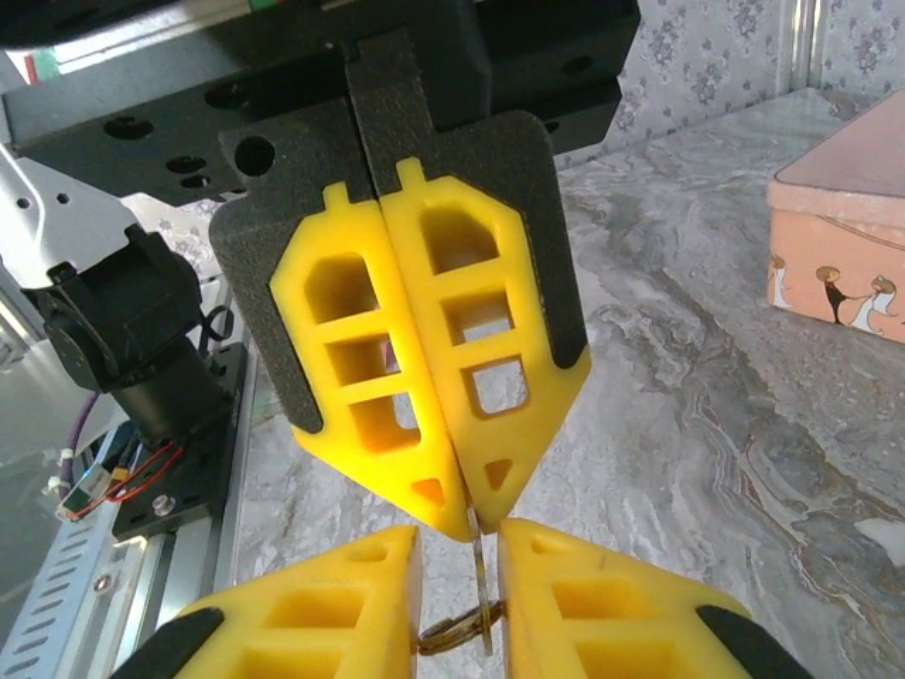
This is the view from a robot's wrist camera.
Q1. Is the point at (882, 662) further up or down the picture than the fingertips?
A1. down

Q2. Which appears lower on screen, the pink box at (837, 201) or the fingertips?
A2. the fingertips

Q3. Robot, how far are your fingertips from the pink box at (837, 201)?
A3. 30.6 cm

